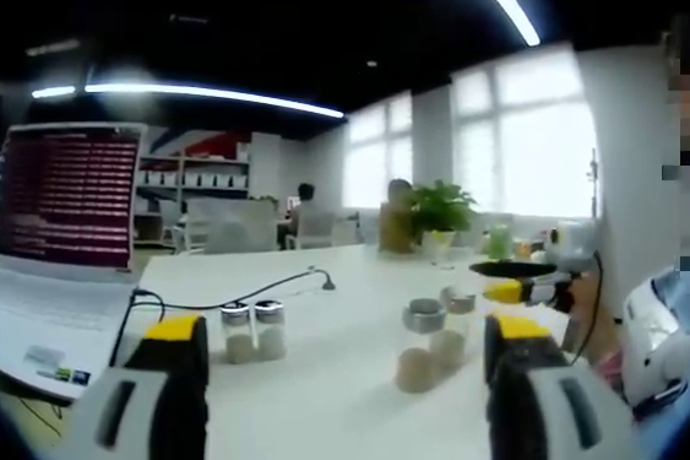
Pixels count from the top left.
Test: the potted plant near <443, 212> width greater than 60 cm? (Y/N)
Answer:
N
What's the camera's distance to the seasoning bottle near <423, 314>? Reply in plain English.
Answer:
Roughly 26.9 cm.
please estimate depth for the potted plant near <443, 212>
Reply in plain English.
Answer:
Maybe 110.1 cm.
